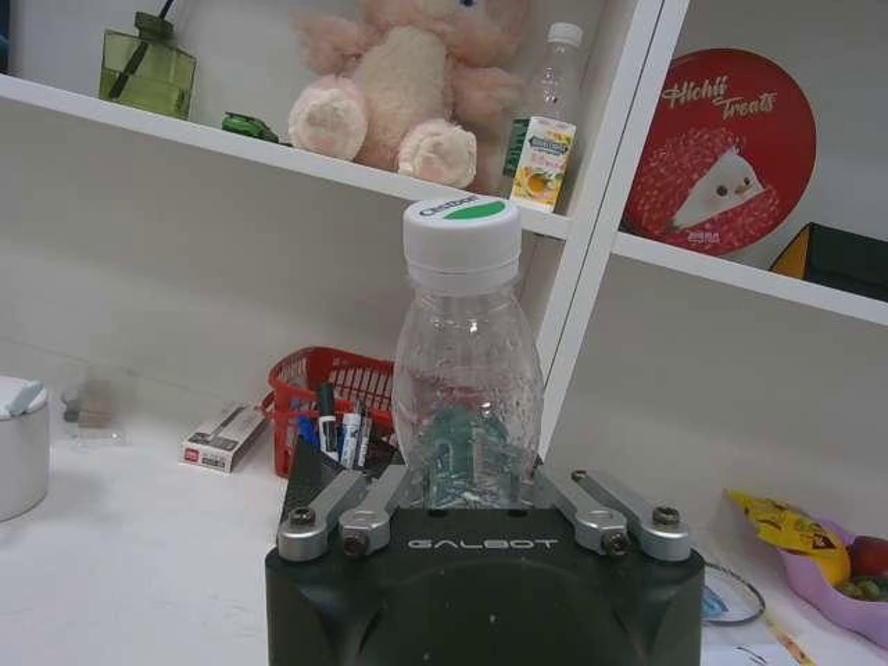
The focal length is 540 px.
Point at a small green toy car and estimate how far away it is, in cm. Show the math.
Location: (250, 125)
Edges: (222, 119), (273, 132)
Size in pixels = √((273 − 222)² + (132 − 119)²) = 53 px
Real size ≈ 4.9 cm
Depth = focal length × real size / size in pixels = 540 × 4.9 / 53 = 49.9 cm
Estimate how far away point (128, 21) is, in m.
0.644
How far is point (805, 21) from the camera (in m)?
0.590
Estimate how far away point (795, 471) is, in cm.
70.2
